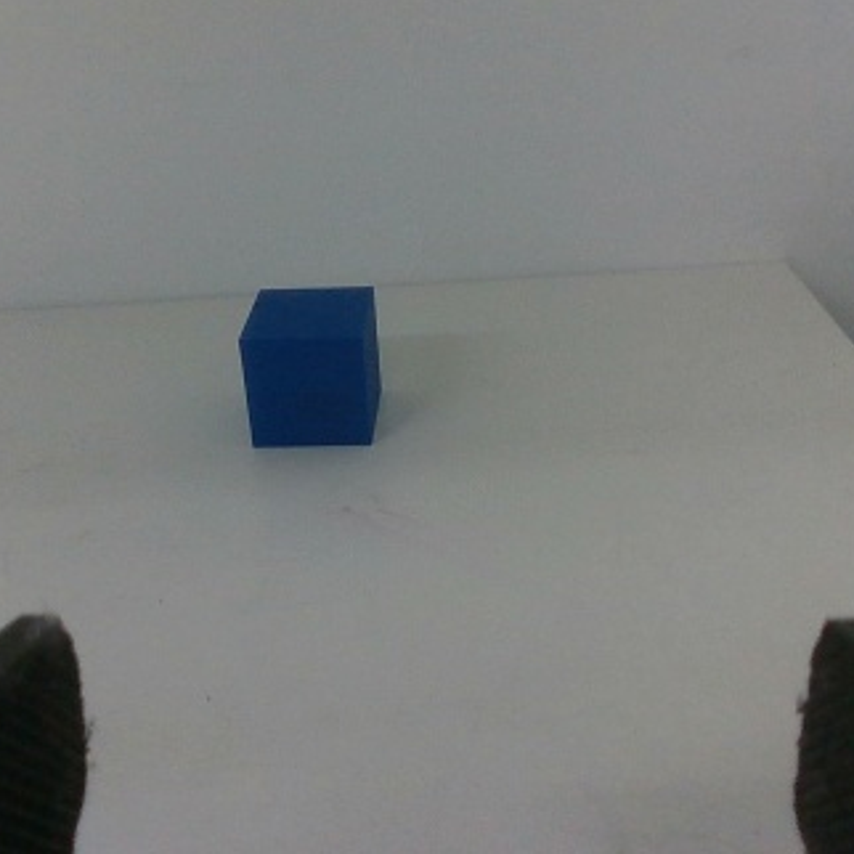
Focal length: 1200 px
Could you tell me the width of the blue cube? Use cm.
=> ~5.4 cm
